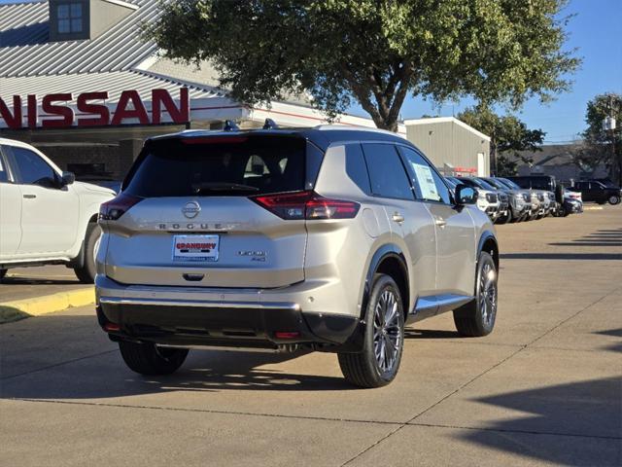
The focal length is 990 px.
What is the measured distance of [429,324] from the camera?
33.7 ft

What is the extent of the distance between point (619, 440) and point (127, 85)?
30.8m

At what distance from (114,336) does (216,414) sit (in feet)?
3.64

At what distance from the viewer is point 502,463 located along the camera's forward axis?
5.26m

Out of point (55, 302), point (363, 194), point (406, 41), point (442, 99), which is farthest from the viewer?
point (442, 99)

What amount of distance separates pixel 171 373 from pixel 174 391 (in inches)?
27.5

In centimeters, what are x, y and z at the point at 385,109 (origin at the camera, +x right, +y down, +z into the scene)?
(222, -369, 2944)

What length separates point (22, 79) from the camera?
38.7m

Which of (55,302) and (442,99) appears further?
(442,99)

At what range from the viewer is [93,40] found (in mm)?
40938

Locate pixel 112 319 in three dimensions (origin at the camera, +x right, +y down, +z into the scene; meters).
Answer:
(-1.38, 0.60, 6.88)

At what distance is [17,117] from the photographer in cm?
3203

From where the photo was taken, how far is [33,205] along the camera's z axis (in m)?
12.4

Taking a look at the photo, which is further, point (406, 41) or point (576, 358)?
point (406, 41)

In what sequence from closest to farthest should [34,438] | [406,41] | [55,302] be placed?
[34,438] → [55,302] → [406,41]

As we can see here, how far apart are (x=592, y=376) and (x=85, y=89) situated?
96.2ft

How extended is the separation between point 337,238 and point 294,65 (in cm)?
2145

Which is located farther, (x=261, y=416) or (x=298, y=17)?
(x=298, y=17)

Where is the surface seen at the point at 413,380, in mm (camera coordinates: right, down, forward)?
(770, 1106, 7422)

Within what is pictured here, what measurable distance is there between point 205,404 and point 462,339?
10.9 ft

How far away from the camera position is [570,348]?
8625mm

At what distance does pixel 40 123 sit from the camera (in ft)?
105

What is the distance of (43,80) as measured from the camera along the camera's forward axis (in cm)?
3784
